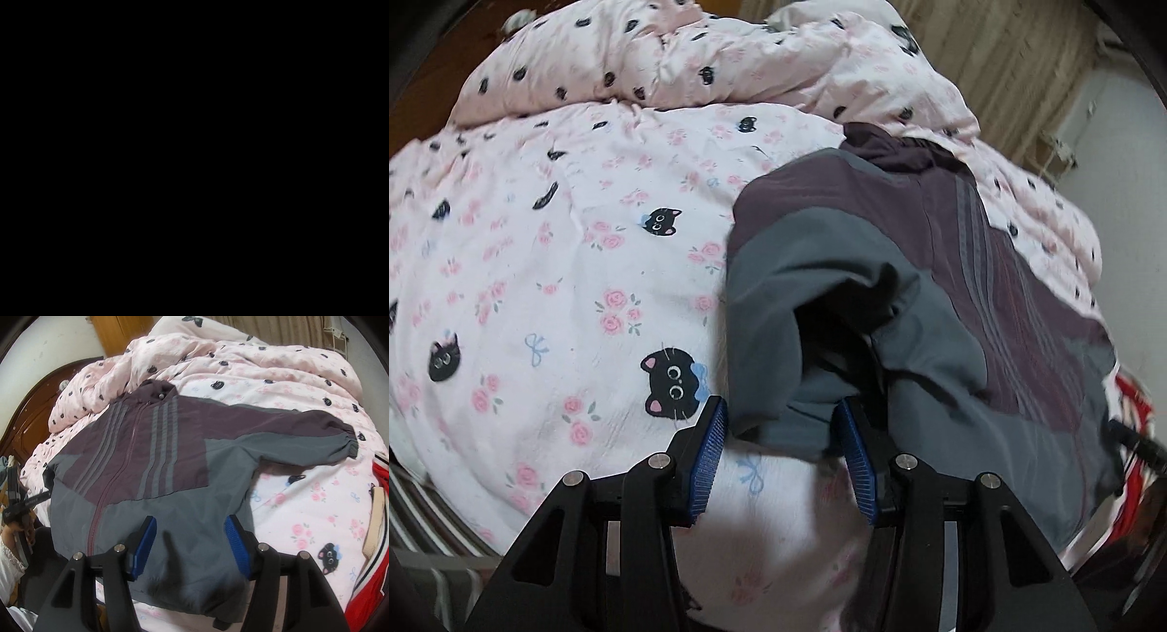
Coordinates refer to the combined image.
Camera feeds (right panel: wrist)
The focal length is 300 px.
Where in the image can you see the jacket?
[948, 291]

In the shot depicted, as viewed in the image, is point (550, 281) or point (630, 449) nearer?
point (630, 449)

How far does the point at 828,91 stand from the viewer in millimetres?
343

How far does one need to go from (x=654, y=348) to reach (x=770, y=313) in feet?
0.192

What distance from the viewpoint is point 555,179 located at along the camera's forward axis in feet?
0.641

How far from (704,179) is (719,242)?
0.090 metres

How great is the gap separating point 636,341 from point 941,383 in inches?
5.20

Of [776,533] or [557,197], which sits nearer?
[776,533]

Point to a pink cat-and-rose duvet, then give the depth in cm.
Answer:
[558,291], 12.7 cm

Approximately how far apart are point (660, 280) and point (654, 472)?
10.6 centimetres

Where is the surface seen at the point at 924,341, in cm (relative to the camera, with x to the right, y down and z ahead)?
(5.8, 0.6, 10.9)

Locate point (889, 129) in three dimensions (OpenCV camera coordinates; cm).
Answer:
(16.0, -28.5, 34.0)

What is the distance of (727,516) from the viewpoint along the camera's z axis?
9.6 centimetres

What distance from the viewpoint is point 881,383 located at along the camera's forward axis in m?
0.114

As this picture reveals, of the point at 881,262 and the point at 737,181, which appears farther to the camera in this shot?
the point at 737,181

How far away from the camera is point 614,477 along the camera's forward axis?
0.069 metres

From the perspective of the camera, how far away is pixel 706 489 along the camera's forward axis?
80mm

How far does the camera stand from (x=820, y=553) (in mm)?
94

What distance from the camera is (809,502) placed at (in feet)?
0.345
